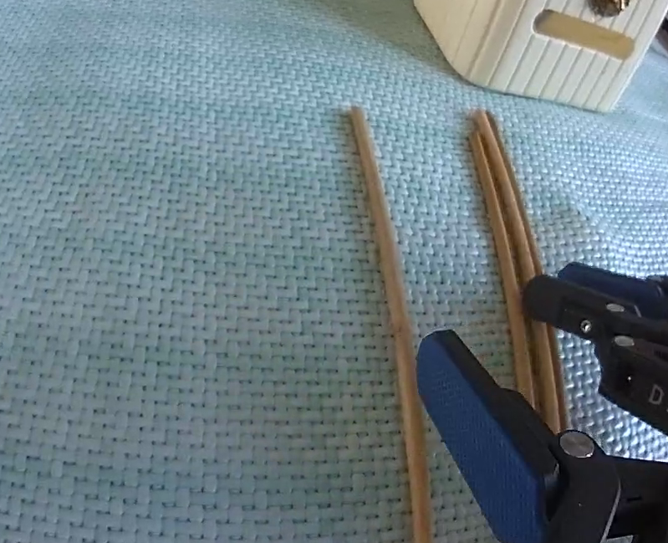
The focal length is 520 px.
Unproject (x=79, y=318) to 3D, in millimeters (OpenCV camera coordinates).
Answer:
(-86, 18, 162)

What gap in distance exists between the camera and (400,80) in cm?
29.5

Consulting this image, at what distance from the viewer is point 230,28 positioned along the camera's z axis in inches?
11.28

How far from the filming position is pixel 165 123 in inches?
8.85

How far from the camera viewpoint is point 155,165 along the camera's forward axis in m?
0.209

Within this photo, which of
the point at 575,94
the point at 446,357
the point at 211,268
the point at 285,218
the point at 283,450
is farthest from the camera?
the point at 575,94

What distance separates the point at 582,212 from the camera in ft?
0.864

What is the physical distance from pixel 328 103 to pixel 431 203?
0.256 feet

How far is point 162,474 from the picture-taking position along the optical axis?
0.468ft

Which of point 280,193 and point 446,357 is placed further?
point 280,193

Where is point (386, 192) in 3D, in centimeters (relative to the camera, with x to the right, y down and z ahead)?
(2.5, -3.6, 23.7)

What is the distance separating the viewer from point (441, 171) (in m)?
0.256

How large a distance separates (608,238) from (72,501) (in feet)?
0.882

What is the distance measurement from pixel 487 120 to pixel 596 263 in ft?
0.343

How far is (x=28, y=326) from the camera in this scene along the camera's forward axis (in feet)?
0.505

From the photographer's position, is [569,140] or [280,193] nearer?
[280,193]

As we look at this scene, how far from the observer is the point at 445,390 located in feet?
0.363

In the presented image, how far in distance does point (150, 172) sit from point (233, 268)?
0.191ft

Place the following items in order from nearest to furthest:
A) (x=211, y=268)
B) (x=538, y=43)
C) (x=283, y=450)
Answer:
(x=283, y=450) → (x=211, y=268) → (x=538, y=43)

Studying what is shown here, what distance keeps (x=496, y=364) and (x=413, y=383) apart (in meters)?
0.041

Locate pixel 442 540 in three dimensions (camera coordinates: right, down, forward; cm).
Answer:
(4.1, 8.9, 15.4)

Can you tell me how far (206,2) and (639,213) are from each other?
317 millimetres

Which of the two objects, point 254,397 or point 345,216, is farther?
point 345,216
